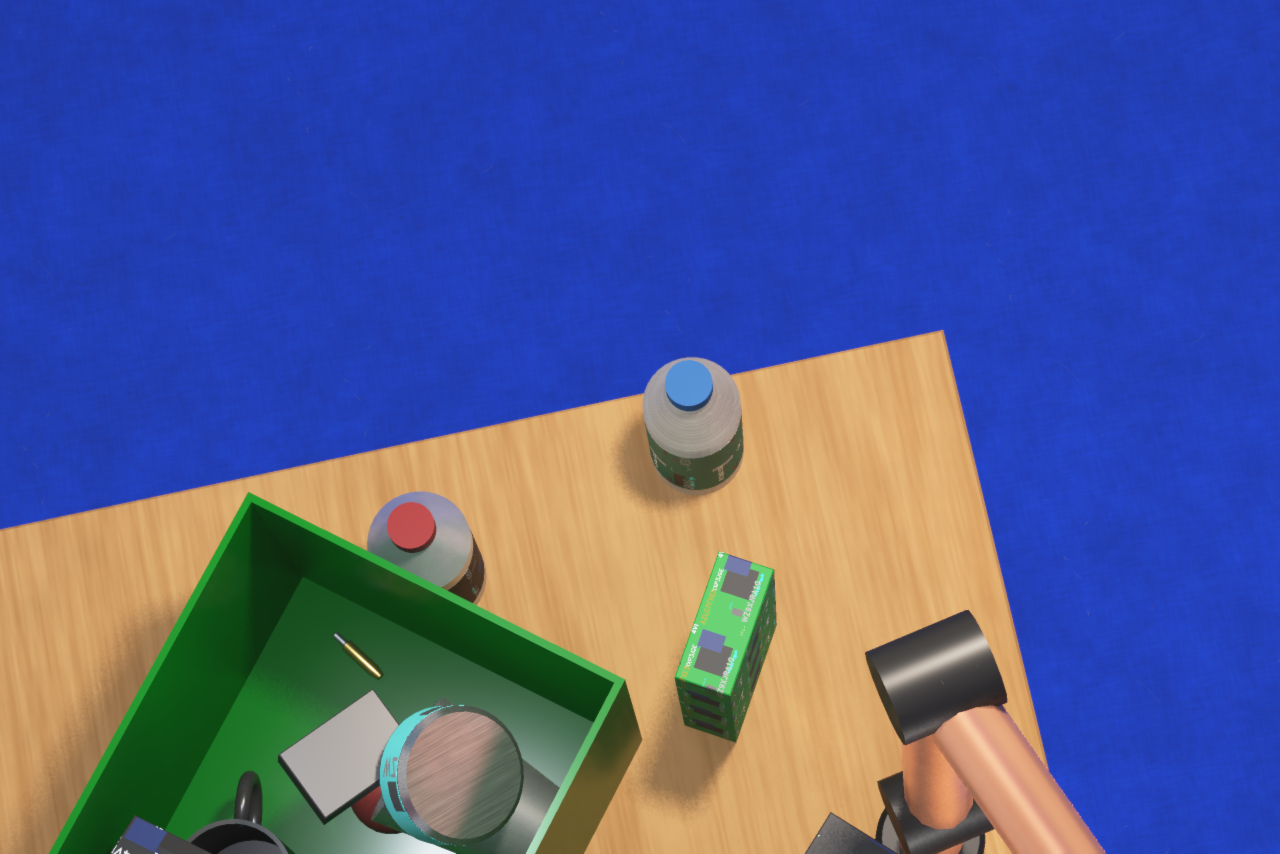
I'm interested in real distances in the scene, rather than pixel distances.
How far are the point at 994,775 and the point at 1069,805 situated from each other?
0.048m

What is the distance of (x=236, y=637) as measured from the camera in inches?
85.72

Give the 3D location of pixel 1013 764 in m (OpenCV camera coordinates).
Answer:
(0.196, 0.177, 1.765)

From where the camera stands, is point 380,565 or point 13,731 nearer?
point 380,565

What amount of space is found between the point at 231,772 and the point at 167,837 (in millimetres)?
170

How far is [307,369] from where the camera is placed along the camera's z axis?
10.374 feet

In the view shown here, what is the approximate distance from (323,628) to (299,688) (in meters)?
0.043

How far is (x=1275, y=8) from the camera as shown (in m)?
3.207

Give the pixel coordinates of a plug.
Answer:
(359, 656)

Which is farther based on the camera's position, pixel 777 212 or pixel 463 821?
pixel 777 212

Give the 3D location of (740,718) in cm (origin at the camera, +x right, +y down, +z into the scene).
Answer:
(6.6, 19.0, 219.8)

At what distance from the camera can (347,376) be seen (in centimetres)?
315.8

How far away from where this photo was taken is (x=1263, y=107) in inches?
125.28

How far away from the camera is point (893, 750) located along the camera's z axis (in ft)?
7.297

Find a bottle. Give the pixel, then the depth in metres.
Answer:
[430,543], 2.126 metres

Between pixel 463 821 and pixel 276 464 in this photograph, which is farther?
pixel 276 464

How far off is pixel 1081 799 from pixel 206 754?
41.17 inches

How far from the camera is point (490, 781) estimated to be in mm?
2053

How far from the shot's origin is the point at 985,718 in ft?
5.779
